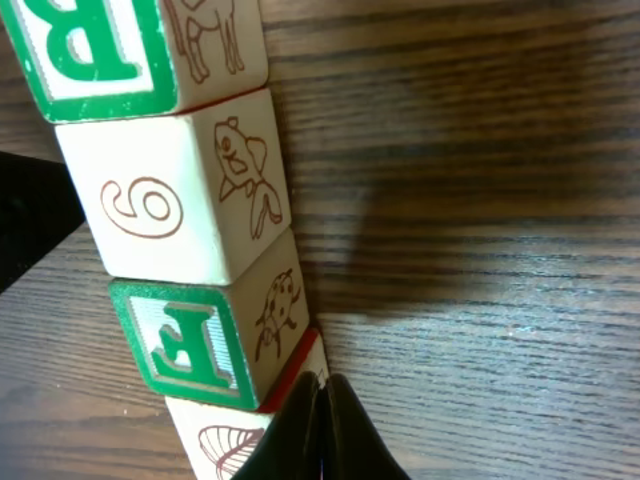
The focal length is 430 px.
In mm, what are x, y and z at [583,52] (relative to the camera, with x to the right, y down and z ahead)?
(43, -30, 69)

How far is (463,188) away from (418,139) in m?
0.013

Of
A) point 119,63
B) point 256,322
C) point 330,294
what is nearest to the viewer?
point 119,63

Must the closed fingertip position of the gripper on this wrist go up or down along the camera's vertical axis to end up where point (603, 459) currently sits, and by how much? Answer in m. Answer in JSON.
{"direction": "down", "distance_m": 0.018}

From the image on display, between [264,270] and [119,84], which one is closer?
[119,84]

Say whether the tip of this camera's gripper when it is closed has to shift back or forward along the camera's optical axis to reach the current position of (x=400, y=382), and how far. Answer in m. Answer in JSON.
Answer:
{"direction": "forward", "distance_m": 0.018}

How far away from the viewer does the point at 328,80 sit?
8.5cm

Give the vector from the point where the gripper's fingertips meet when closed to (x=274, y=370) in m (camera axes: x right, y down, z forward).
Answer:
(-0.010, -0.006, 0.000)

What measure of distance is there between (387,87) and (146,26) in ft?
0.142

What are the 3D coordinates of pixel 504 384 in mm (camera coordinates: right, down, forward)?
(44, 35, 103)

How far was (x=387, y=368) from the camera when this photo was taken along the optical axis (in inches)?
4.44

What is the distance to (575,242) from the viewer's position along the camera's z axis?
0.083 metres

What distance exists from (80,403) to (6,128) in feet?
0.368

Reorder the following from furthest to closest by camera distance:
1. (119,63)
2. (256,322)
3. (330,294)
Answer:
(330,294)
(256,322)
(119,63)

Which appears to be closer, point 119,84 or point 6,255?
point 119,84

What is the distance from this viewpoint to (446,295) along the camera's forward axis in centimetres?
9.7

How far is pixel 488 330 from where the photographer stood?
0.320 ft

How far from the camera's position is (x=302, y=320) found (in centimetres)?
10.8

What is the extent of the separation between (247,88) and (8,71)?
2.93 inches

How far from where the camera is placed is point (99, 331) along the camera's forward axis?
0.148 m

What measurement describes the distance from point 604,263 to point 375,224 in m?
0.045

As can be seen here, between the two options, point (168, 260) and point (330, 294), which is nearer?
point (168, 260)

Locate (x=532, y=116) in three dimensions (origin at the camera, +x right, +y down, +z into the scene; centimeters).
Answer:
(3.8, -2.2, 7.6)

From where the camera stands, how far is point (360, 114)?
0.281ft

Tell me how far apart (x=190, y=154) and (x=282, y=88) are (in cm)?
3.0

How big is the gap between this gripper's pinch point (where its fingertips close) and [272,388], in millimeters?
10

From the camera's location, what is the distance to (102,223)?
0.263 feet
